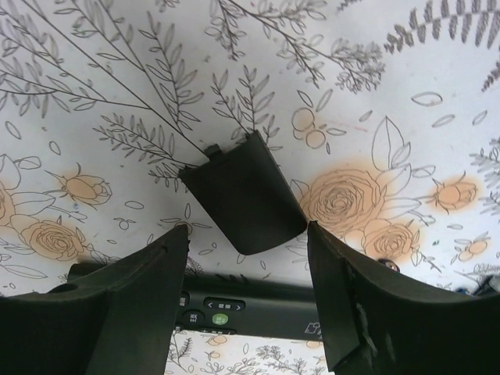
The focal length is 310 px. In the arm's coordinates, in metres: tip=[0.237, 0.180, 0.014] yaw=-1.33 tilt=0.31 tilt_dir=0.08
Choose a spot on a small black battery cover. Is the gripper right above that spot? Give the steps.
Small black battery cover: at (244, 193)
Going straight down, the gripper lands at: (247, 230)
Offset right in the picture: about -0.001 m
Offset up in the picture: about 0.024 m
Picture right, in the arm's axes = (cos(yaw), sin(yaw)) = (cos(-1.33), sin(-1.33)) = (0.238, -0.971)
Picture up, in the arm's axes = (-sin(yaw), cos(yaw)) = (0.971, 0.238)
Move = offset right * picture right + offset up * picture up = -0.001 * (0.238, -0.971) + 0.024 * (0.971, 0.238) = (0.023, 0.007) m
New position = tip + move = (0.237, 0.180) + (0.023, 0.007) = (0.260, 0.187) m
Length of the move = sqrt(0.023^2 + 0.007^2) = 0.024 m
Lined up (within 0.02 m)? 0.024 >= 0.02, so no
